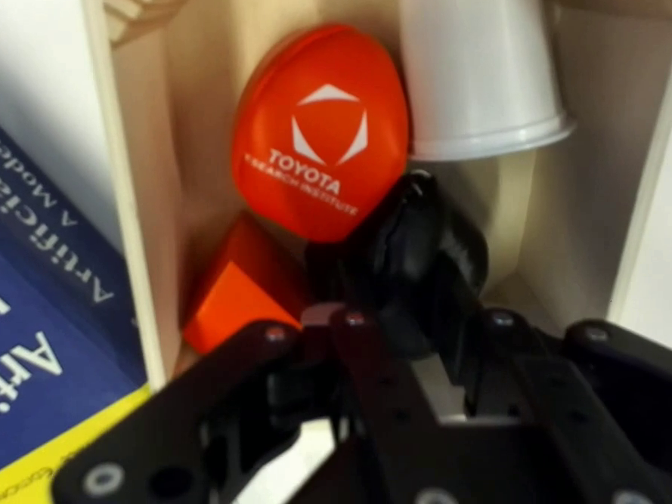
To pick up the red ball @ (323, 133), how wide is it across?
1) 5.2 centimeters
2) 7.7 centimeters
1
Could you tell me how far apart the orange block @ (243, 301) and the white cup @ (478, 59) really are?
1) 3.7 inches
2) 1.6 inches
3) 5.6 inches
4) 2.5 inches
1
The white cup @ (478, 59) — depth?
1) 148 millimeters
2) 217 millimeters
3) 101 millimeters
1
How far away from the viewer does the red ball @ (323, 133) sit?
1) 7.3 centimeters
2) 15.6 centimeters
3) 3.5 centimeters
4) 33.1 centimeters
2
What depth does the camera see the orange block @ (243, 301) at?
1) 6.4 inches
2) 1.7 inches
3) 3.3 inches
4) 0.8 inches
1
